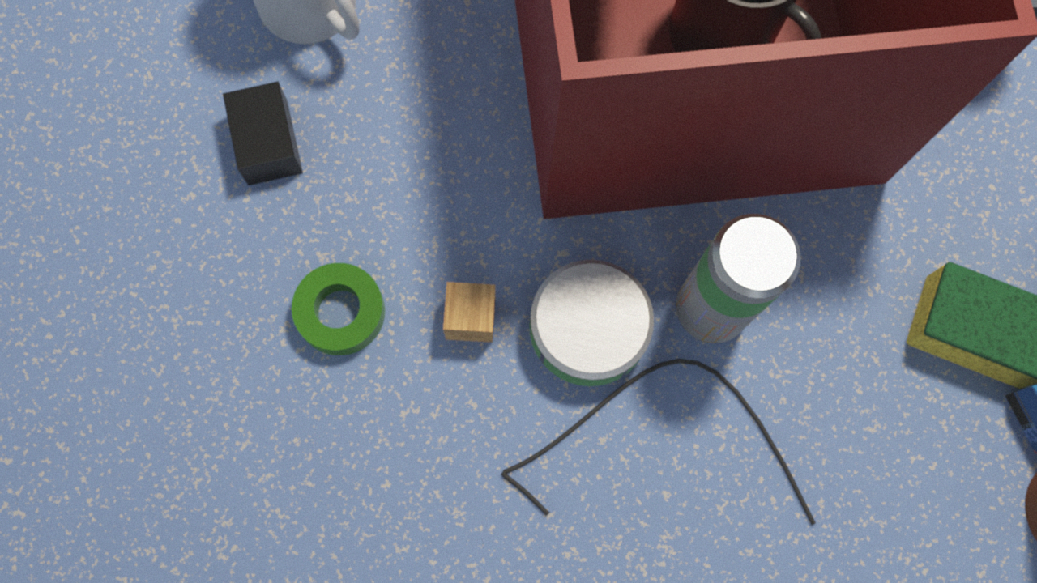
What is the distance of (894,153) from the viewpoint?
2.250ft

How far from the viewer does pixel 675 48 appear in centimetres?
76.7

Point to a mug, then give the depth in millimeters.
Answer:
[734, 23], 687 millimeters

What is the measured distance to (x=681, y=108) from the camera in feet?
1.878

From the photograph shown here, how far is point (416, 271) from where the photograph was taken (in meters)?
0.721

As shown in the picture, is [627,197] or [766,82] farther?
[627,197]

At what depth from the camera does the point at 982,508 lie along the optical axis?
2.246 feet

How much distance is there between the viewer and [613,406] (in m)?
0.698

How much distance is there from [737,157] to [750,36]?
0.341 ft

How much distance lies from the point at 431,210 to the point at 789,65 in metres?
0.295

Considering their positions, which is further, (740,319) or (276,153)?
(276,153)

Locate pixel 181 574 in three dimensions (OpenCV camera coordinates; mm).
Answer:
(-225, 189, 662)

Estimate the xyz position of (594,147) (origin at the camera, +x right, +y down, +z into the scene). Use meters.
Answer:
(0.047, -0.089, 0.614)

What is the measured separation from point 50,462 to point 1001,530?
65.4 cm

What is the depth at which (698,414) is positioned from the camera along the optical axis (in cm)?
69.8

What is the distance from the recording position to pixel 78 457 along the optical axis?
2.234 ft

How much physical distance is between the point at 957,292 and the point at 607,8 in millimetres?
336
